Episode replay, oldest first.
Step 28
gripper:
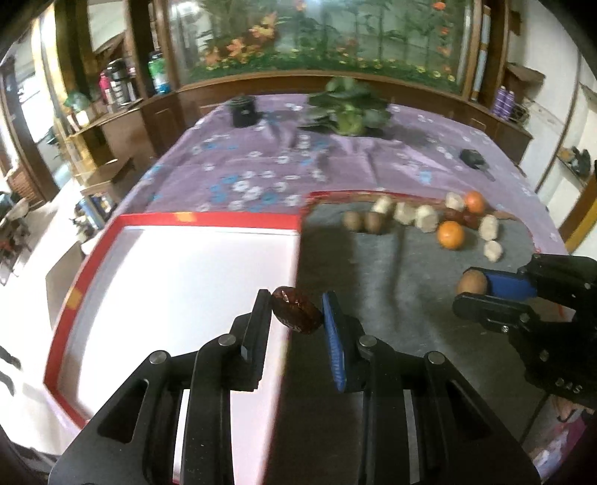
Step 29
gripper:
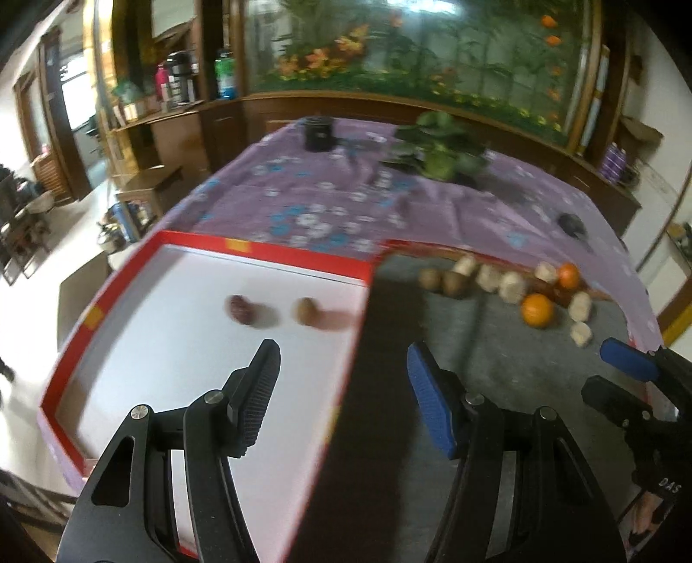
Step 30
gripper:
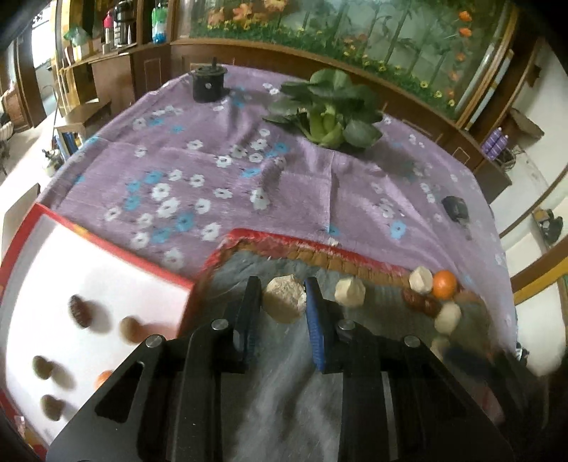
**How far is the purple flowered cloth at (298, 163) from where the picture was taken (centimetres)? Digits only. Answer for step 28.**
34.5

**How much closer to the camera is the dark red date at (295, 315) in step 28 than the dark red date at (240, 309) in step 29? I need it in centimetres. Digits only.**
9.3

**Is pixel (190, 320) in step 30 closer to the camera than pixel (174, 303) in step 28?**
yes

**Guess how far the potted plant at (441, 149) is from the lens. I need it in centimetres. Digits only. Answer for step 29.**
36.3

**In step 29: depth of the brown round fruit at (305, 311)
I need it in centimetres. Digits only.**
20.2

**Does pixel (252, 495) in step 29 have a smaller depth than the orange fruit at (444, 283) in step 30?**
yes

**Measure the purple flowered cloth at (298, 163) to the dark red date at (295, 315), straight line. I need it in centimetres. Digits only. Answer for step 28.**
28.3

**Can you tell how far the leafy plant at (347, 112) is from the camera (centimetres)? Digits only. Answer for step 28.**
36.3

